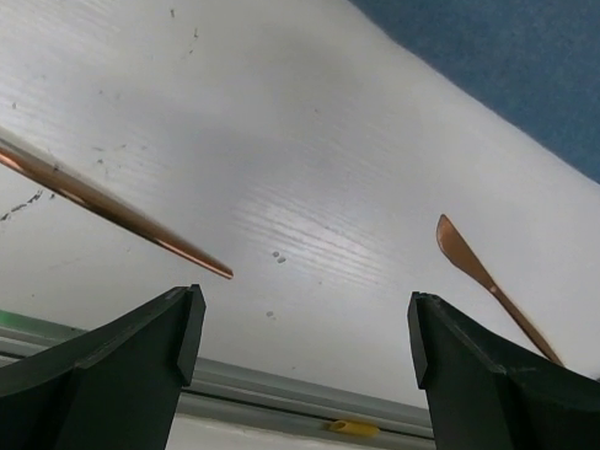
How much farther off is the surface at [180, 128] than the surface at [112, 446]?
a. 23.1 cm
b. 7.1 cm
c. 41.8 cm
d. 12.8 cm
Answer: d. 12.8 cm
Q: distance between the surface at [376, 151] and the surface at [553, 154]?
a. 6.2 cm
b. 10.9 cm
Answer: b. 10.9 cm
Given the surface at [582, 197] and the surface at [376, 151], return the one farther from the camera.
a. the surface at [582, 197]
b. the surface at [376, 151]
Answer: a. the surface at [582, 197]
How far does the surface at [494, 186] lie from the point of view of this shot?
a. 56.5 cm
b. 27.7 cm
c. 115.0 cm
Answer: b. 27.7 cm
